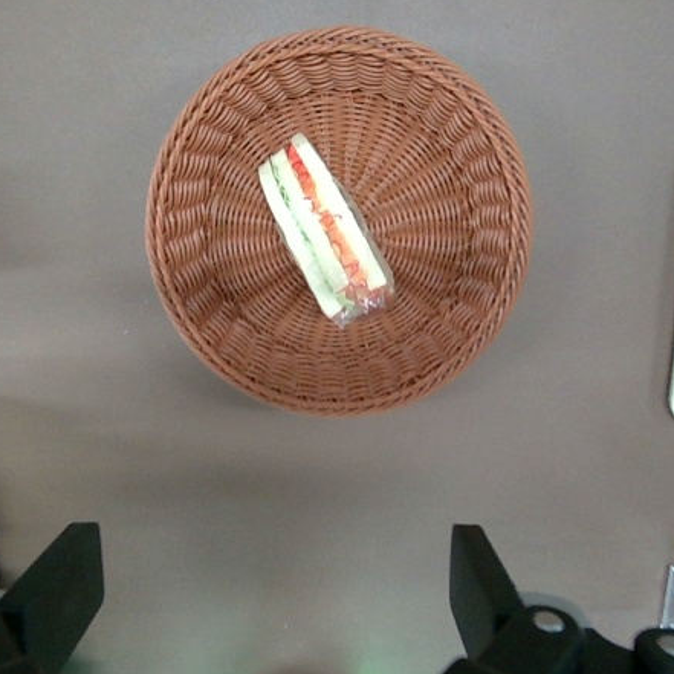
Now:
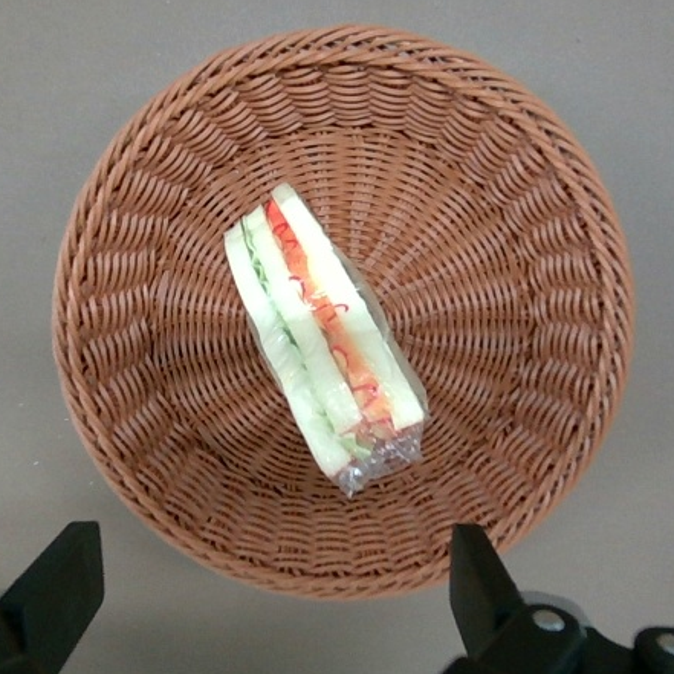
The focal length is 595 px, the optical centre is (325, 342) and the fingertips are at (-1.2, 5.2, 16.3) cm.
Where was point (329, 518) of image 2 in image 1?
[330, 367]
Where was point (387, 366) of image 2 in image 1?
[365, 252]
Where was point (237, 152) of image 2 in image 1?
[266, 109]
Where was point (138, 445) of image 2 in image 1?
[201, 314]
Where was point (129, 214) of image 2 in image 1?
[194, 155]
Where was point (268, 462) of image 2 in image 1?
[288, 328]
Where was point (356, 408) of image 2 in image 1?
[346, 277]
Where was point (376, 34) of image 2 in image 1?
[361, 32]
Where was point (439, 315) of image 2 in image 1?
[405, 224]
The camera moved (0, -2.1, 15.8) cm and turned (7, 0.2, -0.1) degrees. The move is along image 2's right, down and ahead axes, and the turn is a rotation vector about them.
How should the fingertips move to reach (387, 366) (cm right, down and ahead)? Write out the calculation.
In image 1: (365, 252)
Lens distortion: small
With the camera's turn undone = (365, 252) rotated by (-7, -0.2, 0.1) degrees = (363, 325)
Parallax in y = 325 - 366 = -41 px
Pixels from centre = 325 - 342 = -17 px
Depth = (focal length * move down - pixels from centre * move ahead) / parallax = (595 * (-2.1) - (-17) * 15.8) / (-41) = (-1249.5 - (-268.6)) / (-41) = -980.9 / (-41) = 23.9 cm
Right of the camera = (x - centre x) * depth / focal length = (387 - 325) * 23.9 / 595 = 2.5 cm
Down from the camera = (y - centre y) * depth / focal length = (366 - 342) * 23.9 / 595 = 1.0 cm
From the fingertips = (right, down, depth) - fingertips = (2.5, 1.0, 23.9) - (-1.2, 5.2, 16.3) = (3.7, -4.2, 7.6) cm
Between the fingers? no
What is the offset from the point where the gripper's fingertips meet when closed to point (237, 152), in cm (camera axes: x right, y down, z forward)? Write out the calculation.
In image 1: (266, 109)
Lens distortion: small
With the camera's turn undone = (266, 109) rotated by (-7, -0.2, 0.1) degrees = (267, 189)
Parallax in y = 189 - 152 = 37 px
Pixels from centre = 189 - 342 = -153 px
Depth = (focal length * move down - pixels from centre * move ahead) / parallax = (595 * (-2.1) - (-153) * 15.8) / 37 = (-1249.5 - (-2417.4)) / 37 = 1167.9 / 37 = 31.6 cm
Right of the camera = (x - centre x) * depth / focal length = (237 - 325) * 31.6 / 595 = -4.7 cm
Down from the camera = (y - centre y) * depth / focal length = (152 - 342) * 31.6 / 595 = -10.1 cm
From the fingertips = (right, down, depth) - fingertips = (-4.7, -10.1, 31.6) - (-1.2, 5.2, 16.3) = (-3.5, -15.3, 15.3) cm
Between the fingers? no
